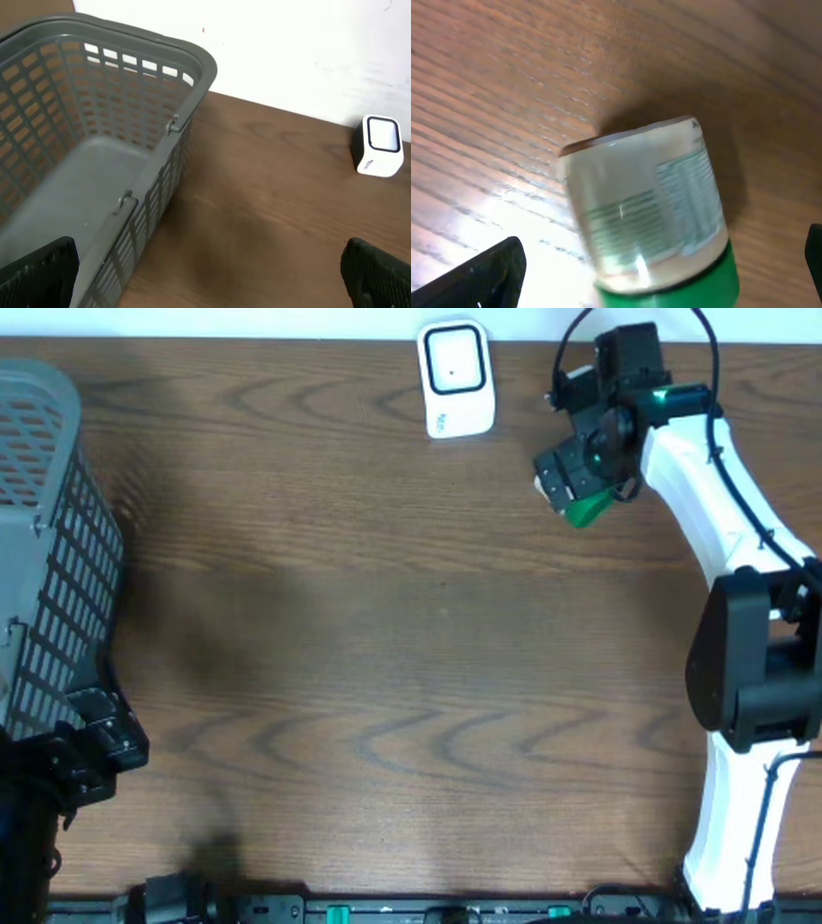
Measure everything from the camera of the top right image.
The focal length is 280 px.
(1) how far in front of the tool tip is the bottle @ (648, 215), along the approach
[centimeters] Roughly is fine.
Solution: Something like 1 cm.
